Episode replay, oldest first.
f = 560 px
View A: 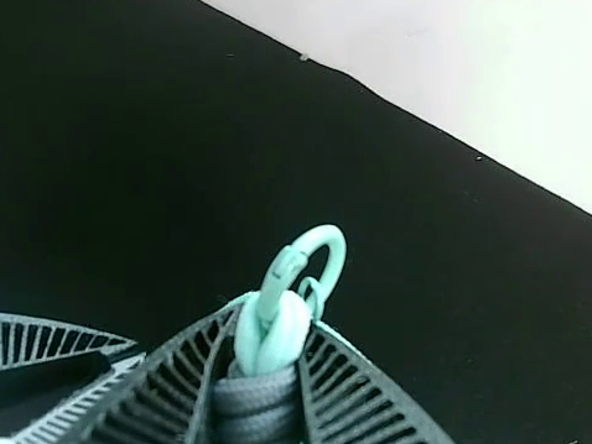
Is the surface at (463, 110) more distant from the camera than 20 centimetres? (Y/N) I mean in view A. Y
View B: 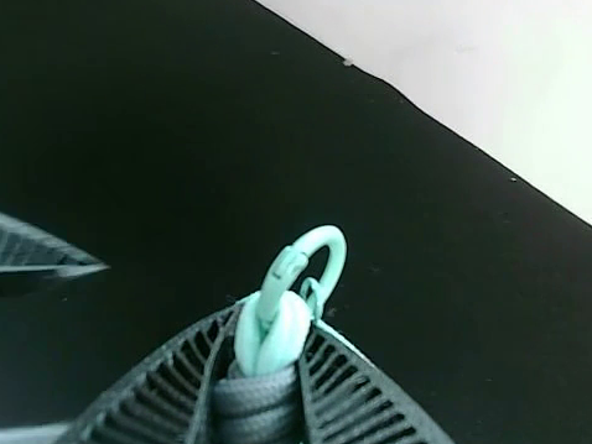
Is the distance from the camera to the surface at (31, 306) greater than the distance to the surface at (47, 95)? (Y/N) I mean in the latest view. N
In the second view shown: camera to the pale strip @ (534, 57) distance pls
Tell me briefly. 44.3 centimetres from the camera.
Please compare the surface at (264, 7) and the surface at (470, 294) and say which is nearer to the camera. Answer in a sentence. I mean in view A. The surface at (470, 294) is nearer the lens.
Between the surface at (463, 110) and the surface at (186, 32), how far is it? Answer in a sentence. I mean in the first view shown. It's about 27.2 centimetres.
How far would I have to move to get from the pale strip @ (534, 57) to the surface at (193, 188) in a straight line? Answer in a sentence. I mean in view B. It's about 28.6 centimetres.
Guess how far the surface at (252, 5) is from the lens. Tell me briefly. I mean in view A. 57.3 centimetres.
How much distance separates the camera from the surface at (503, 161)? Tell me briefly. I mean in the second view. 50.8 centimetres or so.
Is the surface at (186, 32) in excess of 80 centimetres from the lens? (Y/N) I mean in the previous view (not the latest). N
